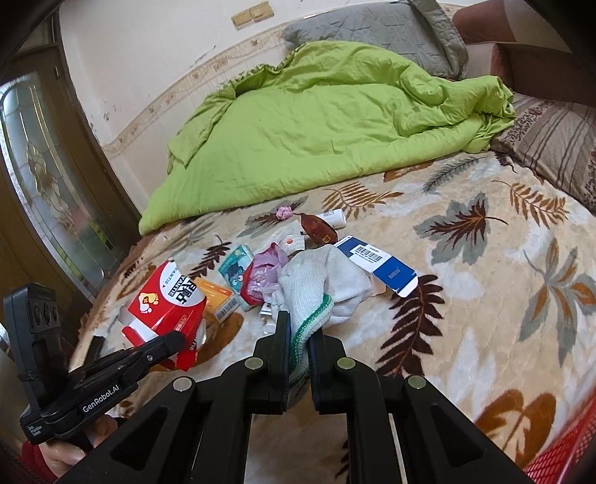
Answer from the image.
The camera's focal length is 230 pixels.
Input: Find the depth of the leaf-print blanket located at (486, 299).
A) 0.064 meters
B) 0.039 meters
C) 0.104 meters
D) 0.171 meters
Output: D
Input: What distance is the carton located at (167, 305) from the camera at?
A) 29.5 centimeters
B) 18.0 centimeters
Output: B
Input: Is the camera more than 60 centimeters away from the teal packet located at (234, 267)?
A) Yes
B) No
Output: B
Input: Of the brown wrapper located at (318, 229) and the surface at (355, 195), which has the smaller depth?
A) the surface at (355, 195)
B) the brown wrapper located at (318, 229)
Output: B
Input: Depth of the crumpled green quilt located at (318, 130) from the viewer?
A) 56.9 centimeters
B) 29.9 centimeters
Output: A
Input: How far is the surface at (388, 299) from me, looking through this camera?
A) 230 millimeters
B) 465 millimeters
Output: A
